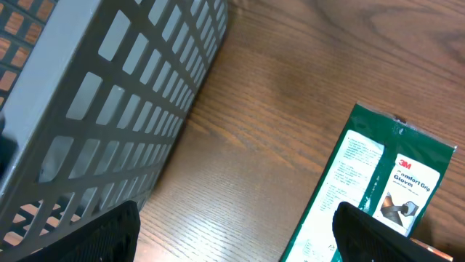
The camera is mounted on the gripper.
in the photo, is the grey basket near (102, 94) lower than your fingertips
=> no
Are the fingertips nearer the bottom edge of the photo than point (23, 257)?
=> no
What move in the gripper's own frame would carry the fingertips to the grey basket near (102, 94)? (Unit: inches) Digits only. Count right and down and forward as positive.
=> (-2.9, -1.3, +2.3)
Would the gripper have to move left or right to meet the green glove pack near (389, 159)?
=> right
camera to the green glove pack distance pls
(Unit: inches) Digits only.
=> 12.3
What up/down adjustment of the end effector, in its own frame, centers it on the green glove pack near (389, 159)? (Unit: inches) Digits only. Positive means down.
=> +3.9
